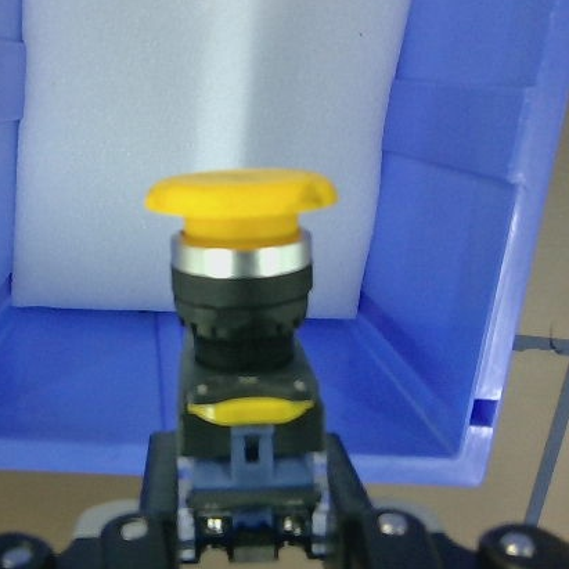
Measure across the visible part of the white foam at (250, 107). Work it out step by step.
Actual span ~ 16.8 cm
Edges: (26, 100), (383, 112)
Span in the image = sqrt((383 - 26)**2 + (112 - 100)**2) = 357 px
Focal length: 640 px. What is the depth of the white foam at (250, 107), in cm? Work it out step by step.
Depth = focal length * actual span / span in the image = 640 * 16.8 / 357 = 30.1 cm
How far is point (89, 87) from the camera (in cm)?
29.4
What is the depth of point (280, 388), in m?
0.12
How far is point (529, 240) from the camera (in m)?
0.21
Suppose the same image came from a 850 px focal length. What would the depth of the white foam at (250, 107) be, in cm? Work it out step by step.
Depth = focal length * actual span / span in the image = 850 * 16.8 / 357 = 40.0 cm
